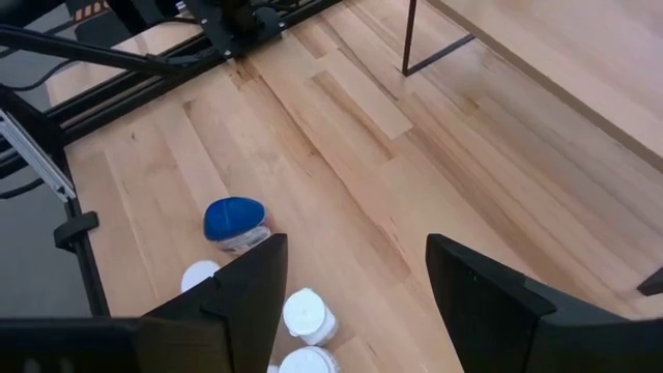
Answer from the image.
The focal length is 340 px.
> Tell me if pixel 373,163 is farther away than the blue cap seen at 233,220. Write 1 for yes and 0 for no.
1
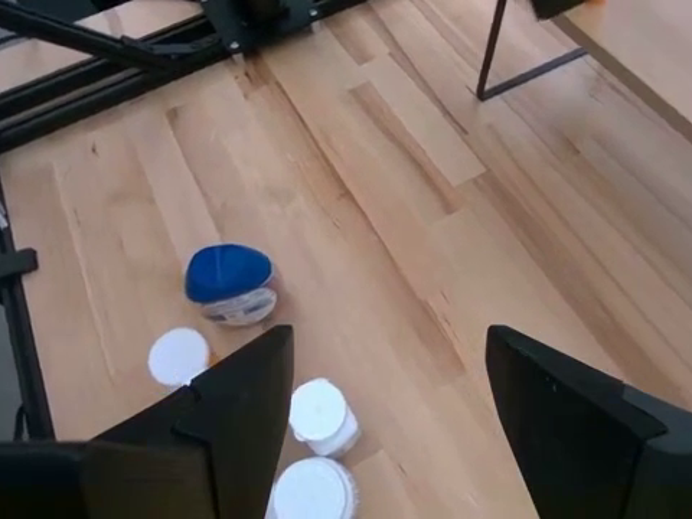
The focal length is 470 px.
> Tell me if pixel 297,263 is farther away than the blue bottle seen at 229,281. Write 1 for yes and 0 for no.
1
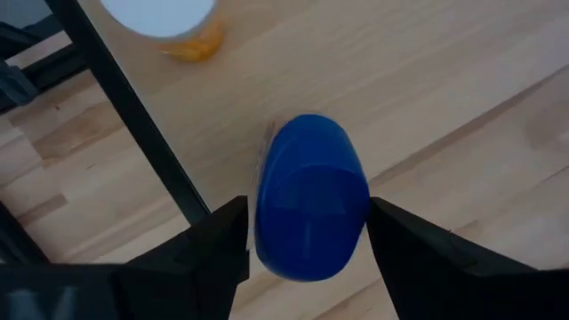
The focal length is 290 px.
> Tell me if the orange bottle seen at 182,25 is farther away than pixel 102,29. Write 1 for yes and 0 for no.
0
